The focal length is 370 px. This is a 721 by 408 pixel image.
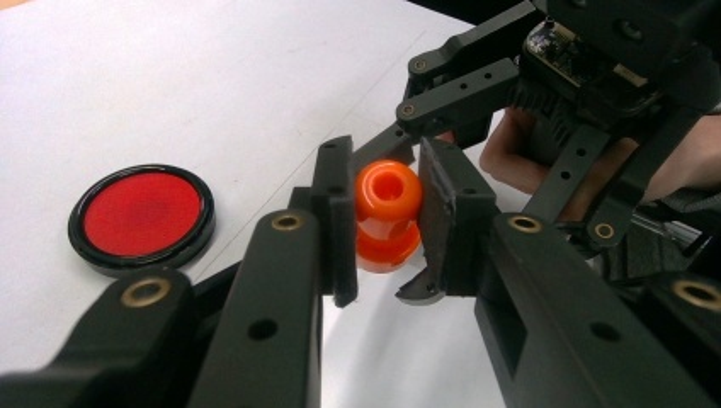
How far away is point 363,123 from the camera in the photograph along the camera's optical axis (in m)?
0.29

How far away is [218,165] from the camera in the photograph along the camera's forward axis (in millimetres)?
237

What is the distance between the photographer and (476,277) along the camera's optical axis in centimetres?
8.8

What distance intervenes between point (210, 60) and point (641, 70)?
29.8 cm

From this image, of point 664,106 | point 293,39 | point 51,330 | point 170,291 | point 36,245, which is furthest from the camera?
point 293,39

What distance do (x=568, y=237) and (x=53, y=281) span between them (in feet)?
0.74

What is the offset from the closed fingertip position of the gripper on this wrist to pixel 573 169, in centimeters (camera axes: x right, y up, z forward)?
(6.8, 0.7, 1.8)

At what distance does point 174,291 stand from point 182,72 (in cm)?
28.4

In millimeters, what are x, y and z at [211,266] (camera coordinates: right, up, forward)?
(-78, -33, 194)

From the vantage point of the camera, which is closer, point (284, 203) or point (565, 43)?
point (565, 43)

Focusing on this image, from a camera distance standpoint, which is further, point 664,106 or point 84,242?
point 84,242

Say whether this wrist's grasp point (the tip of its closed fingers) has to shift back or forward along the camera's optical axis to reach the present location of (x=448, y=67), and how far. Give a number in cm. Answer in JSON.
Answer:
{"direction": "forward", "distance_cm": 4.8}

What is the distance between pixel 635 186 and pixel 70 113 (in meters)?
0.32

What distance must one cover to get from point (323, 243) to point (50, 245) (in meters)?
0.18

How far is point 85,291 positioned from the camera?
17.5cm

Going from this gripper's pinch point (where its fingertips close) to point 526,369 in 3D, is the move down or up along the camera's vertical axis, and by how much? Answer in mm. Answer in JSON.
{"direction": "down", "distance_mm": 33}

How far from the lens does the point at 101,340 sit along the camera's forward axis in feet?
0.17

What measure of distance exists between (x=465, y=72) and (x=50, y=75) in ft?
0.96

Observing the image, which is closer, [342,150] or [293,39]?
[342,150]

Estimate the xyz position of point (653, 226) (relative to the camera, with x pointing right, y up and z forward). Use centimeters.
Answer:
(100.2, -7.7, 124.9)

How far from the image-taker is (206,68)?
0.30m

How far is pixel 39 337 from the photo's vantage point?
0.16 metres

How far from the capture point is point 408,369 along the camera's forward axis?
177 mm

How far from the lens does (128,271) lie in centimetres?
17.4

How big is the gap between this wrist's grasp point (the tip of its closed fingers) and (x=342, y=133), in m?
0.18

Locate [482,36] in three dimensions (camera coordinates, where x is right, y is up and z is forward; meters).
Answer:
(0.050, 0.069, 0.150)

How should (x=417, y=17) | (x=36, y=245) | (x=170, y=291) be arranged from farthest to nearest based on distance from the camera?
(x=417, y=17)
(x=36, y=245)
(x=170, y=291)
